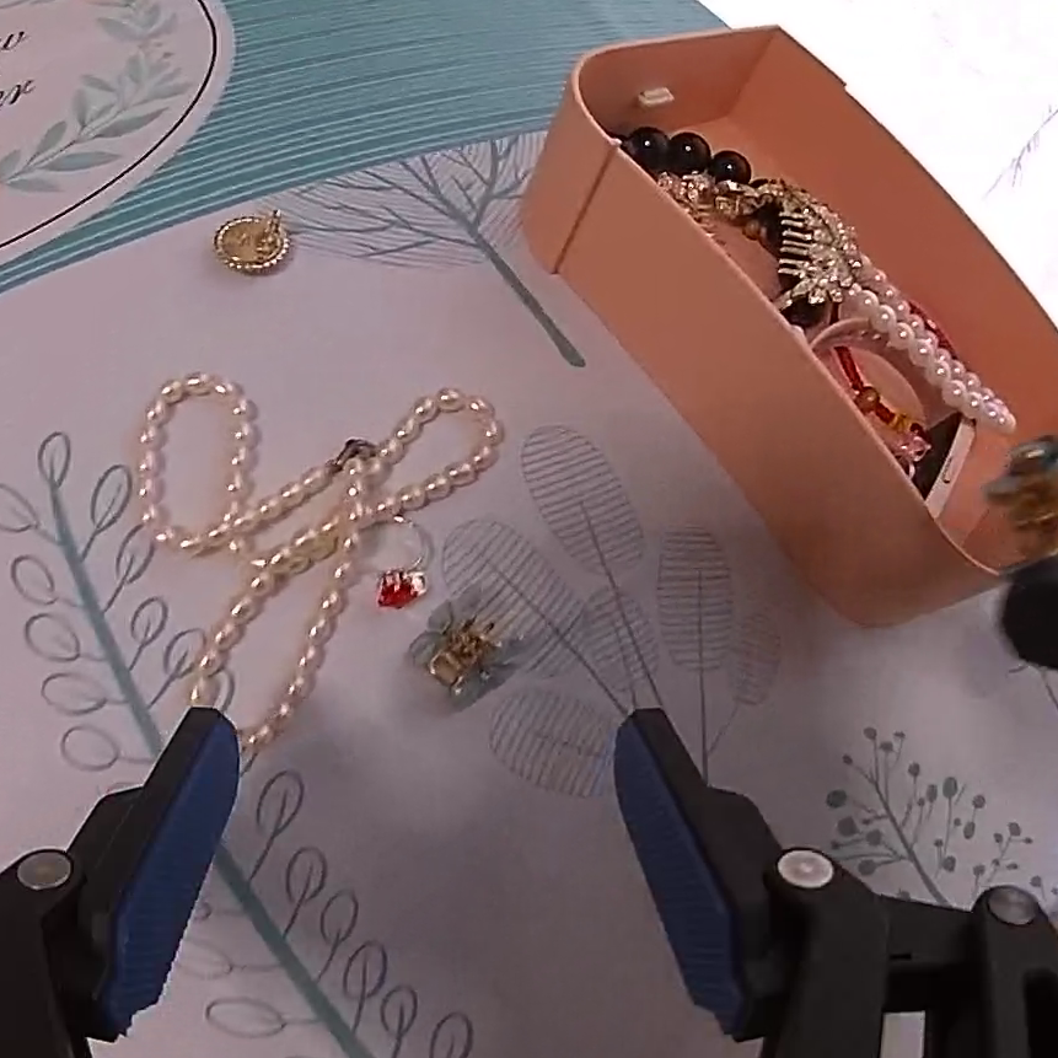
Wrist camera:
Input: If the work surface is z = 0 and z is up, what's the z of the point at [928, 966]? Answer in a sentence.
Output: It's 91 millimeters up.
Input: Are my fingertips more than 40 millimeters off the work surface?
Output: no
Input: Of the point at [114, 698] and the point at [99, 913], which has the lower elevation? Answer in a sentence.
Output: The point at [114, 698] is lower.
